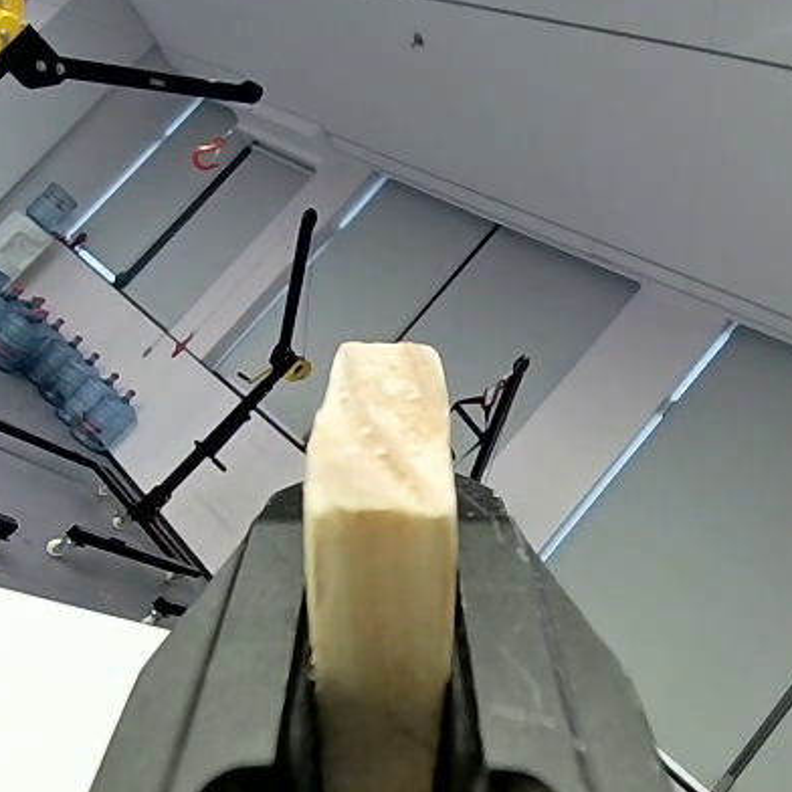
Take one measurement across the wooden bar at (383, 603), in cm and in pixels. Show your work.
Real size ≈ 1.4 cm
Edge pixels: (306, 603), (453, 603)
Size in pixels = 453 - 306 = 147 px
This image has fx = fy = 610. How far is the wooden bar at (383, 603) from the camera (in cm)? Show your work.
Depth = focal length * real size / size in pixels = 610 * 1.4 / 147 = 5.8 cm
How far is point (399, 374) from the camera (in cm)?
7.8
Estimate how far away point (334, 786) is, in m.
0.065
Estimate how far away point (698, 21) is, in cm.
183.1
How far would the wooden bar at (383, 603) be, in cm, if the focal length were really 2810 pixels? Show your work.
Depth = focal length * real size / size in pixels = 2810 * 1.4 / 147 = 26.8 cm
